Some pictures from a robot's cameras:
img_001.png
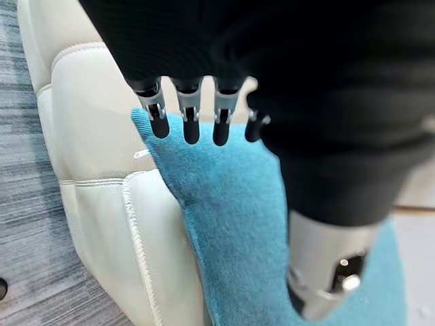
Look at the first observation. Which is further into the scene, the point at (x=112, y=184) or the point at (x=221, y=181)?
The point at (x=112, y=184)
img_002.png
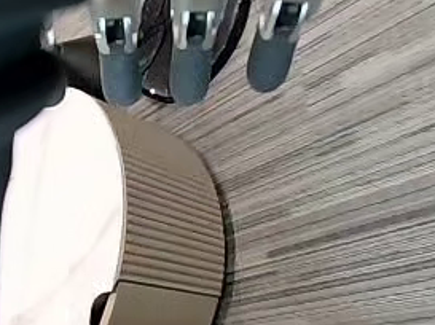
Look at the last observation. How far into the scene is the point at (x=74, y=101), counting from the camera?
819 mm
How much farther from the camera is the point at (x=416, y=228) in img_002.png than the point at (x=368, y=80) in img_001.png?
665 mm
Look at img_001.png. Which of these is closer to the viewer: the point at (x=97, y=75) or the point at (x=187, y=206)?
The point at (x=187, y=206)
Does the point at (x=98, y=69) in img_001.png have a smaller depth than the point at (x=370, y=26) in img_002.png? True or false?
True
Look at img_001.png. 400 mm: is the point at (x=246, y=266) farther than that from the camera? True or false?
False
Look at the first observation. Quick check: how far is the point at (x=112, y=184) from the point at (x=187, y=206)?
152 mm
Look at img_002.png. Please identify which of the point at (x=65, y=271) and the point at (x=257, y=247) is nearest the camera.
The point at (x=65, y=271)
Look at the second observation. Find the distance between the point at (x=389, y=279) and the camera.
709 mm
